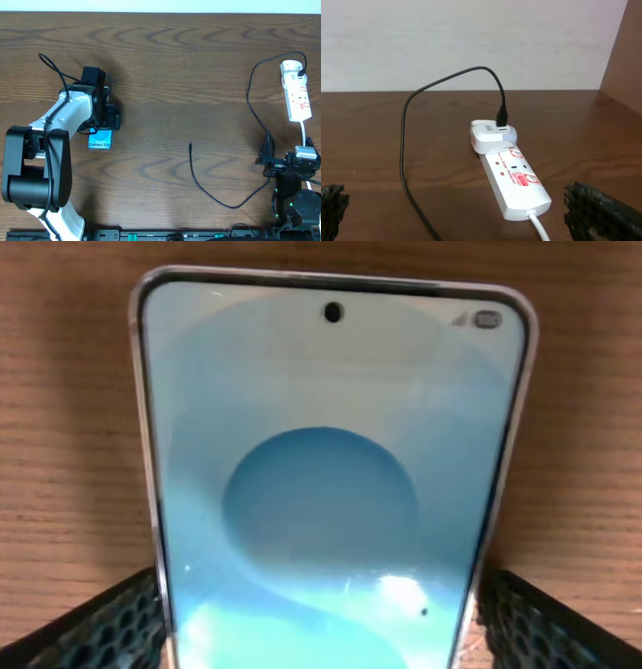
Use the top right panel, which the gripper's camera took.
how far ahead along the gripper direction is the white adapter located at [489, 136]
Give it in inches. ~9.1in
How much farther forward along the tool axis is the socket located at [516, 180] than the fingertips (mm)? ~170mm
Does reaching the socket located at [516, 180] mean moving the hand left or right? right
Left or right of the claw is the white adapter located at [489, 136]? right
